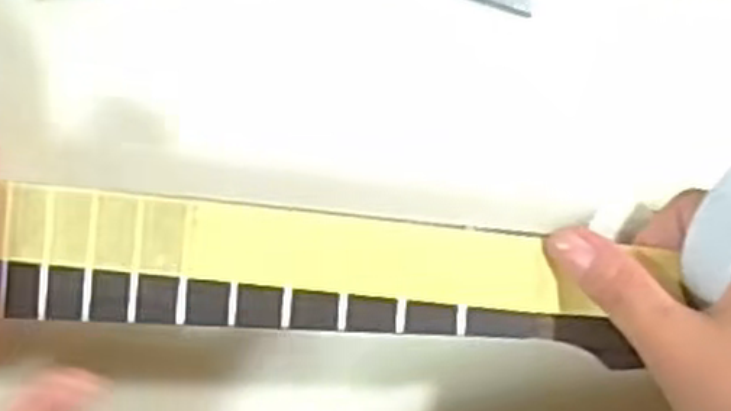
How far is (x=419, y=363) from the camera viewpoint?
1.363 ft

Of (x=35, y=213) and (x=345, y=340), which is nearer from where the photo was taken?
(x=35, y=213)

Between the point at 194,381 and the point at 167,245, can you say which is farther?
the point at 194,381

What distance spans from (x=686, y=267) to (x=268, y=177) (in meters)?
0.155

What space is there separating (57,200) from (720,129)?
24.1cm

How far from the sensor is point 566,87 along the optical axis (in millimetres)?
422

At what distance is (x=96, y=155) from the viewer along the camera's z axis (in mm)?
406

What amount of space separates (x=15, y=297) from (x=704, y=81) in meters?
0.257

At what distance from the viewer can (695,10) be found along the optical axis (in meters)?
0.416

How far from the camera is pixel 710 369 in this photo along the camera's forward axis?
0.324 metres

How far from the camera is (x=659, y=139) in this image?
421 mm

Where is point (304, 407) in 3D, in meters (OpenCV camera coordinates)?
(-0.022, 0.074, 0.413)

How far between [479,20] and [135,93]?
131 millimetres

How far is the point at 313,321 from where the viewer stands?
35.6cm

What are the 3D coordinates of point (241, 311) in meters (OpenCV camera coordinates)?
(-0.039, 0.034, 0.353)

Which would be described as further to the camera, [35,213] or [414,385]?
[414,385]

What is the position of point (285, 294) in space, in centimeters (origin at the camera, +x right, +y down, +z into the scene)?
(-2.5, 2.8, 35.6)

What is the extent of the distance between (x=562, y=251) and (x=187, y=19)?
16.0 centimetres

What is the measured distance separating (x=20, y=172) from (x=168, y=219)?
0.082 meters

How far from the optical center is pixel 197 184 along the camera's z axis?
41.4 cm

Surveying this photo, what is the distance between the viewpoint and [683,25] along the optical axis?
41.7cm
